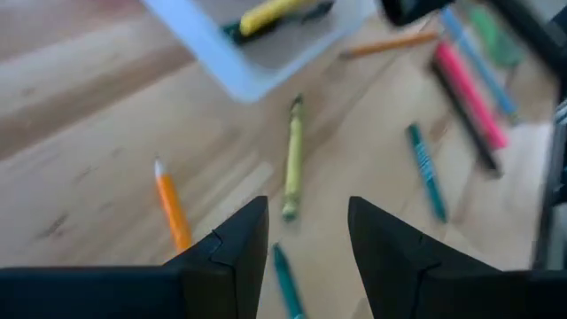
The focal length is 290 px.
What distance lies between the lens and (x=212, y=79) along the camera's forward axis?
0.20m

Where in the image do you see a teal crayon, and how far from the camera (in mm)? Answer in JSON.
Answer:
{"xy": [285, 275], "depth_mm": 170}

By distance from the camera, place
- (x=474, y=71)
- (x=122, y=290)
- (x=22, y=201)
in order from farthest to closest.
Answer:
(x=474, y=71), (x=22, y=201), (x=122, y=290)

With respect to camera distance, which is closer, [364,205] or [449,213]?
[364,205]

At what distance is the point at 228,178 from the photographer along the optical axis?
0.595ft

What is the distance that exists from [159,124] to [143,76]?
3.4 centimetres

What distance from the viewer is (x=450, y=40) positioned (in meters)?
0.41

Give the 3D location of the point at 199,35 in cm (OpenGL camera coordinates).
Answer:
(-6.3, 9.3, -20.9)

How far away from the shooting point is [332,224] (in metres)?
0.21

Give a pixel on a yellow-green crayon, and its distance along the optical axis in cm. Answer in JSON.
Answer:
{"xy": [292, 159], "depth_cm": 20.7}

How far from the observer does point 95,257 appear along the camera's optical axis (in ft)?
0.45

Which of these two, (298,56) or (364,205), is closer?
(364,205)

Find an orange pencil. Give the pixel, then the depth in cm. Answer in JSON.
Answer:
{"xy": [173, 211], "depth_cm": 15.6}

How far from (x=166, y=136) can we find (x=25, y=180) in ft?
0.23

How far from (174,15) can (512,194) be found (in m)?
0.40

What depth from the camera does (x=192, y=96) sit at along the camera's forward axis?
190mm

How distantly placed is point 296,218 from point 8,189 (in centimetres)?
15.1

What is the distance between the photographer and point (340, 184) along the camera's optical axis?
0.727ft

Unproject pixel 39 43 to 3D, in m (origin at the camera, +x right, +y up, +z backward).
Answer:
(-0.137, 0.066, -0.158)

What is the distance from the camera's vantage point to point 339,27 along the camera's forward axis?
0.29 metres
